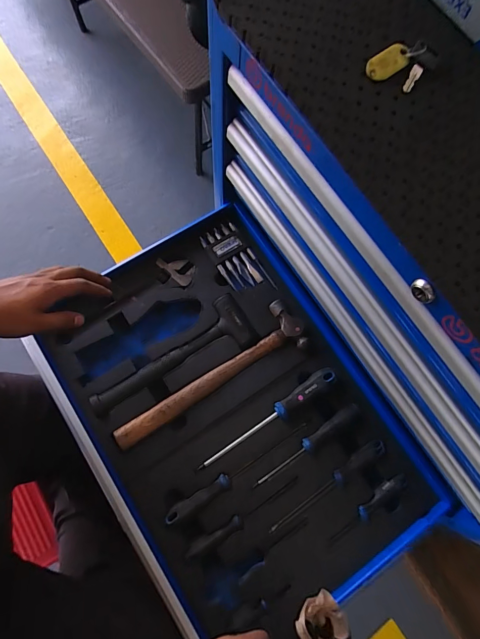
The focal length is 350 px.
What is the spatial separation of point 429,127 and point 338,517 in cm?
50.1

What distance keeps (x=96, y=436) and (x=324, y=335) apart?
38.0cm

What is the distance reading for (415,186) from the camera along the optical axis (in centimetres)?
27.6

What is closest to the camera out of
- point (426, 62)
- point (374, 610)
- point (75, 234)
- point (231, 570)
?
point (426, 62)

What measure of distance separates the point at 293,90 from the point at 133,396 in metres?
0.45

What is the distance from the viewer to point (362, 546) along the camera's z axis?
500mm

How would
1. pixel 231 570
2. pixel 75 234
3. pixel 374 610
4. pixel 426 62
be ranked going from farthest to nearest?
pixel 75 234 → pixel 374 610 → pixel 231 570 → pixel 426 62

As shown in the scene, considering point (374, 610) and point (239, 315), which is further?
point (374, 610)

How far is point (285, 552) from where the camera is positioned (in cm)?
49.6

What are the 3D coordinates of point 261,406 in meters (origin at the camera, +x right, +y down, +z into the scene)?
(0.033, 0.135, 0.540)

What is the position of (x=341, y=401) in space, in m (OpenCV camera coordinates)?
(0.158, 0.128, 0.542)

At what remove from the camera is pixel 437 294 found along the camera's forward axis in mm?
275

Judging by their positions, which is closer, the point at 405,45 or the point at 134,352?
the point at 405,45

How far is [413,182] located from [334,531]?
1.554 ft

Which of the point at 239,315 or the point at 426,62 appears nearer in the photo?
the point at 426,62

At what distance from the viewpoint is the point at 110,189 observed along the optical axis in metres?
1.33

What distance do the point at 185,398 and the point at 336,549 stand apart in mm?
306

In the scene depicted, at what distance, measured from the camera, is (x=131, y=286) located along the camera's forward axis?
1.880ft

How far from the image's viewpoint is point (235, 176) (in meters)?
0.52

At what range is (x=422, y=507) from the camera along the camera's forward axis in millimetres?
520

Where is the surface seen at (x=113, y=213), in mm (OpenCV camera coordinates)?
(-479, -402, 1314)

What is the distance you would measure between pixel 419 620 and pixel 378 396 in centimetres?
96.5

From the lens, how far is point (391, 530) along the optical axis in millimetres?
508
